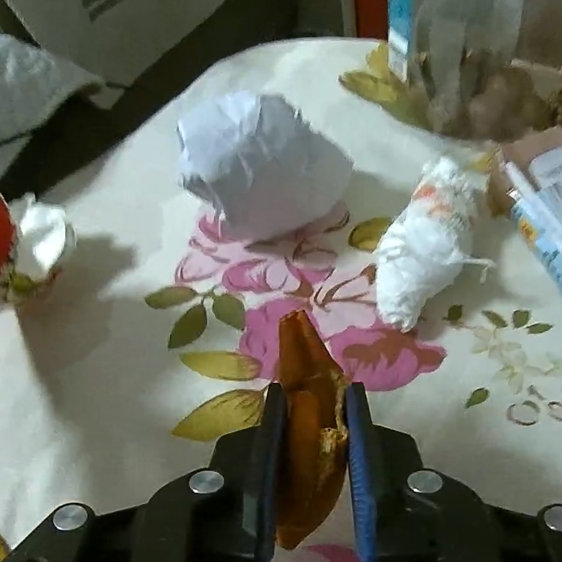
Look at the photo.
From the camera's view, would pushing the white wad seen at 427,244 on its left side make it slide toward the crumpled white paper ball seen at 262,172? no
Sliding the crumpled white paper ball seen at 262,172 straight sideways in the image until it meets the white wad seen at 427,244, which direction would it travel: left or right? right
